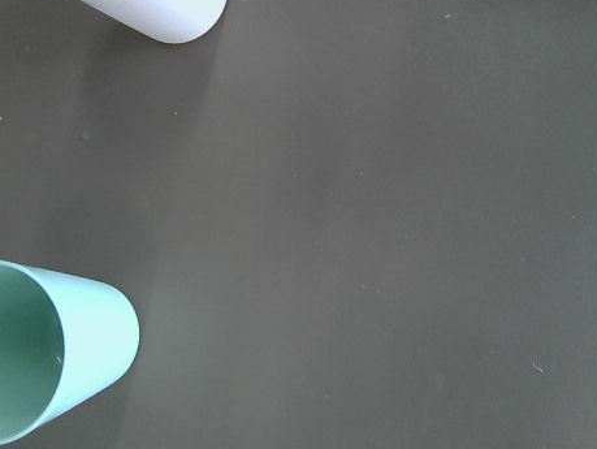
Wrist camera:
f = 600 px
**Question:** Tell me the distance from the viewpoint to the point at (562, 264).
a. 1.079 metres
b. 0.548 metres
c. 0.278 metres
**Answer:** c

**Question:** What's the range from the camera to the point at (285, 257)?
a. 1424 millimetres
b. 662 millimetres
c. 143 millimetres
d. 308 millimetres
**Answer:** d

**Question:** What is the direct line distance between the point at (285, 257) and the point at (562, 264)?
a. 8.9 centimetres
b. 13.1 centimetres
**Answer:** b

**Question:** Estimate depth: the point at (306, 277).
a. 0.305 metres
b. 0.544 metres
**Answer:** a

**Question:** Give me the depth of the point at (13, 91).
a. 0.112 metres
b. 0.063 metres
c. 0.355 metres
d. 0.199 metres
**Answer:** c

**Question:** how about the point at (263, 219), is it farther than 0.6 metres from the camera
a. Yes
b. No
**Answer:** b

